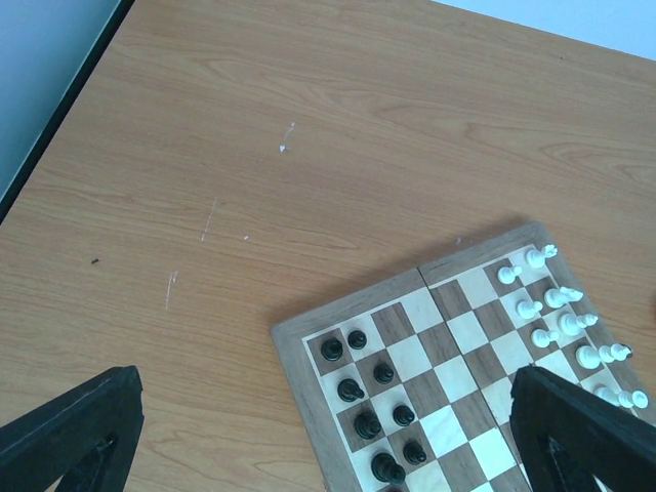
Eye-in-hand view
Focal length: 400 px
farther item, the spot at pixel (545, 241) vs the spot at pixel (416, 91) = The spot at pixel (416, 91)
nearer item, the spot at pixel (382, 46) vs the spot at pixel (314, 374) = The spot at pixel (314, 374)
3D distance between the spot at pixel (90, 298) and the spot at pixel (545, 241) = 42 centimeters
distance from camera to the spot at pixel (636, 62) = 53 centimeters
measured depth of the spot at pixel (90, 298) = 34 centimeters
the spot at pixel (356, 71) depth = 47 centimeters
the spot at pixel (416, 91) ↔ the spot at pixel (636, 62) distance = 32 centimeters
